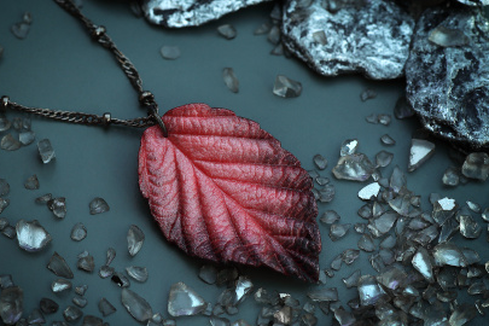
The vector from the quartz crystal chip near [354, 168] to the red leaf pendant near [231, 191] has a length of 24 millimetres.
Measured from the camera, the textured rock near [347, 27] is 186 millimetres away.
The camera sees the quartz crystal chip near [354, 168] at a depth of 180 millimetres.
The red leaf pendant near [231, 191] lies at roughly 174 millimetres from the camera.
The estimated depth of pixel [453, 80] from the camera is 178 millimetres.
